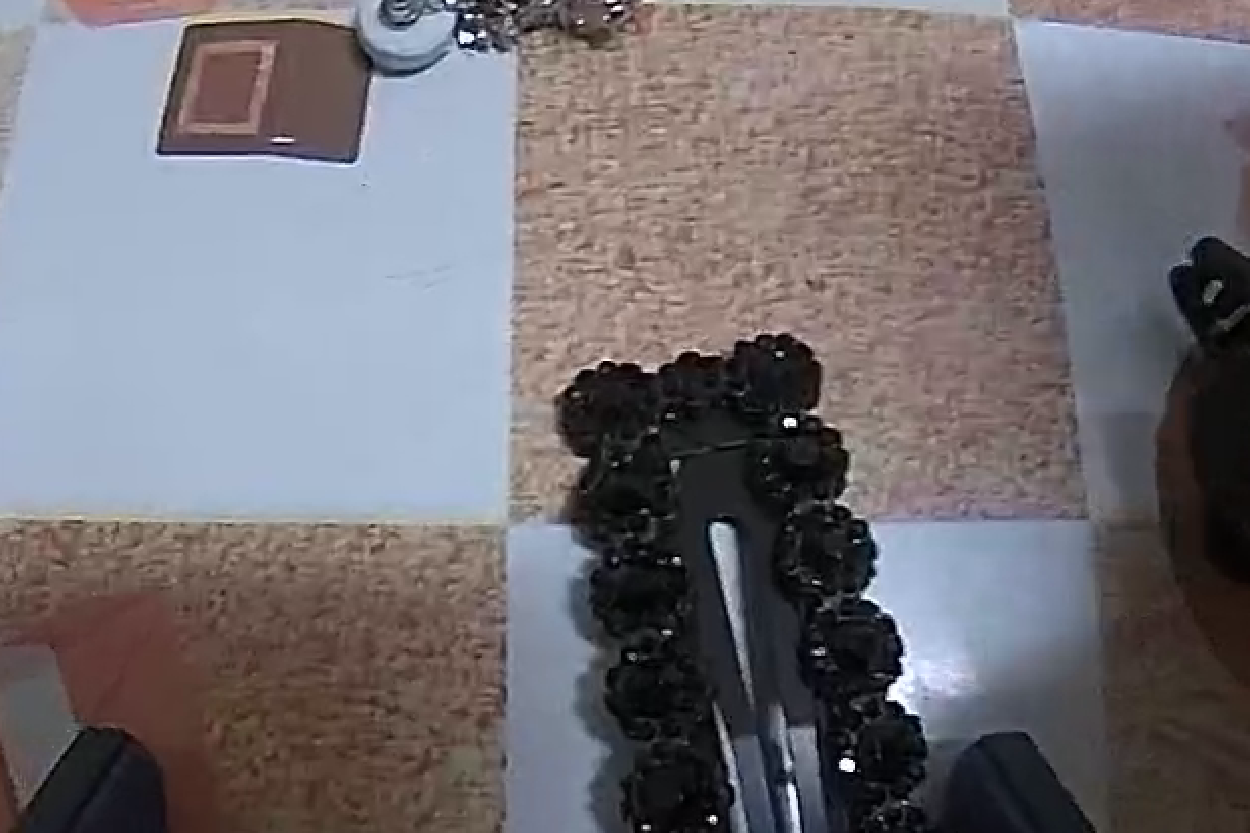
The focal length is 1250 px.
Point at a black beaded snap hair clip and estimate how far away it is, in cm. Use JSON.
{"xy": [767, 789], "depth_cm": 11.5}
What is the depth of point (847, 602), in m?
0.121
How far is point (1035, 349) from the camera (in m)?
0.136
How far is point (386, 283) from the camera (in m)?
0.139
